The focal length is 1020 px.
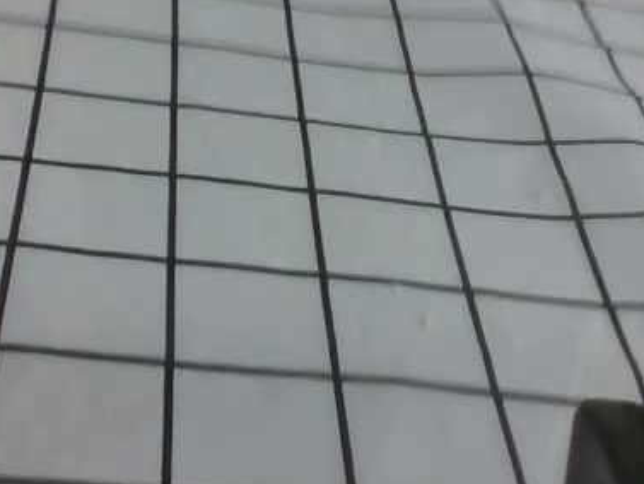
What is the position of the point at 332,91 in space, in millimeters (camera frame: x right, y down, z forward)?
(4, -61, 413)

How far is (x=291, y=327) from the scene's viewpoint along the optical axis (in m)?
0.315

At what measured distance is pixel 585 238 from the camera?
0.376m

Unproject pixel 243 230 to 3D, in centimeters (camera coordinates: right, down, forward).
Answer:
(-2.6, -0.4, 34.2)

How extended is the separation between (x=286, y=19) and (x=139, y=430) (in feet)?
0.750

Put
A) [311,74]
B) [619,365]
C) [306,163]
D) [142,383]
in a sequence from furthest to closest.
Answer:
[311,74]
[306,163]
[619,365]
[142,383]

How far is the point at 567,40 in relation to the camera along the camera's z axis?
478mm

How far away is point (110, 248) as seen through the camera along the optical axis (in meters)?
0.323

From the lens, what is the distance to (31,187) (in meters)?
0.335

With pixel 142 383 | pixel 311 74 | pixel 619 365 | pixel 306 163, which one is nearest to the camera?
pixel 142 383

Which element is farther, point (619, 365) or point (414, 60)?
point (414, 60)

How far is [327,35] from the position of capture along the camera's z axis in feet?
1.455

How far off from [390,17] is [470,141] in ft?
0.294

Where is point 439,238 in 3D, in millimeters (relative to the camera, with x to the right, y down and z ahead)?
(41, -1, 360)

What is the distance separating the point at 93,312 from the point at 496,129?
7.46 inches

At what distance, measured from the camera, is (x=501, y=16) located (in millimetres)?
482

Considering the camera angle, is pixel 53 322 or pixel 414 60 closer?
pixel 53 322

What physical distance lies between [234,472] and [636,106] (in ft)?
0.851

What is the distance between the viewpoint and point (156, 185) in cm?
34.9

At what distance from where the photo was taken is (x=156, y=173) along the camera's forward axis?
354mm

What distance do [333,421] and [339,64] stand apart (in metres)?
0.185

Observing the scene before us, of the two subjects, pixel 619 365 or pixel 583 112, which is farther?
pixel 583 112

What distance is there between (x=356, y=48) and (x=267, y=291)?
0.511 feet
